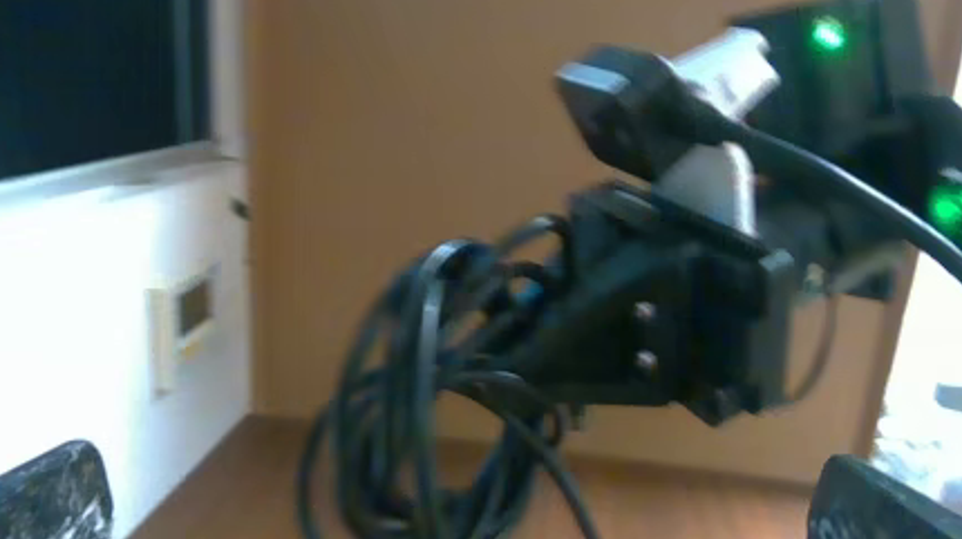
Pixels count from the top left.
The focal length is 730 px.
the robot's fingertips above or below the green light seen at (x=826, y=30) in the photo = below
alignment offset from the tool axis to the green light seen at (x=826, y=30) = right by 14 cm, up by 2 cm
